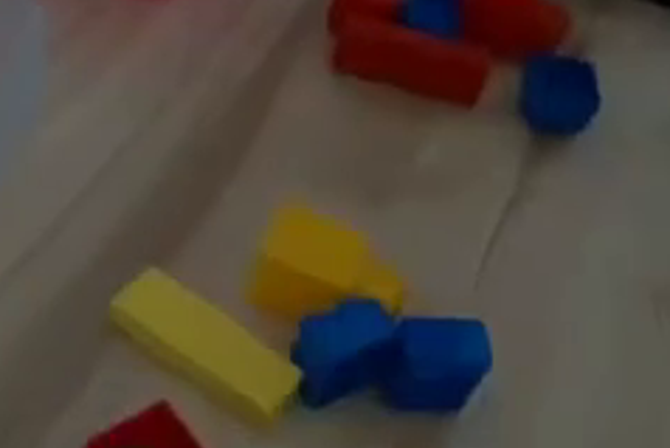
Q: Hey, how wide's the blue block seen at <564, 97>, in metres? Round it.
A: About 0.04m.
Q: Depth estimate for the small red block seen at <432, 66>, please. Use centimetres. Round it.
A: Around 45cm.
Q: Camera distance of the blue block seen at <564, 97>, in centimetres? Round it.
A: Roughly 44cm.
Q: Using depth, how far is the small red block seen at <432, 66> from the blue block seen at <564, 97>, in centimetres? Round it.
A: I'd say 7cm.
